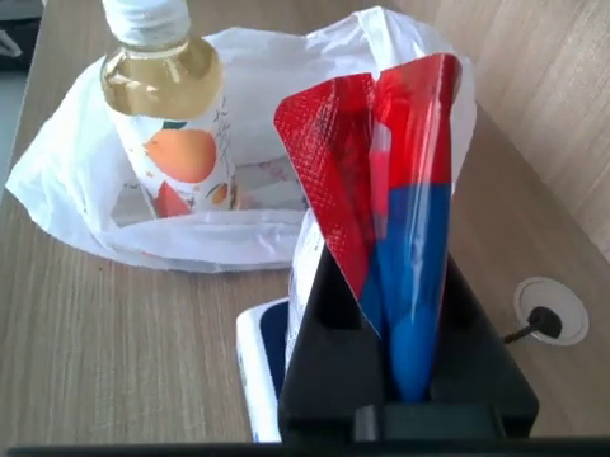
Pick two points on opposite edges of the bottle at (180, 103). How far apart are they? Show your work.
Actual span ~ 6.4 cm
Opposite edges: (111, 111), (224, 98)
Span in pixels = sqrt((224 - 111)**2 + (111 - 98)**2) = 114 px
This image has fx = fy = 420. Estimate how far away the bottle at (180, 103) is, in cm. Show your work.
Depth = focal length * actual span / span in pixels = 420 * 6.4 / 114 = 23.6 cm
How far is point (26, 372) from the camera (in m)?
0.247
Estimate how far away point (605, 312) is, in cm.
31.4
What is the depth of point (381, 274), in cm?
7.4
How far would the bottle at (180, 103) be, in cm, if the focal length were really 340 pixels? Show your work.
Depth = focal length * actual span / span in pixels = 340 * 6.4 / 114 = 19.1 cm
